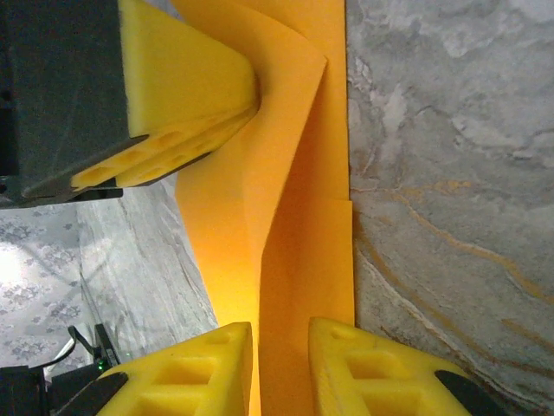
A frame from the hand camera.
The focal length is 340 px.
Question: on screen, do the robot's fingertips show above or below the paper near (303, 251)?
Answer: below

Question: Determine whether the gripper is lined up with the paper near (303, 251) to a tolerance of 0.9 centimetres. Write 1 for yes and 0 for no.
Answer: 0

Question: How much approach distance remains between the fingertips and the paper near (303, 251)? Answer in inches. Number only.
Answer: 0.6

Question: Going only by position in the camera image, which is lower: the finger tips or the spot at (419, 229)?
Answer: the finger tips

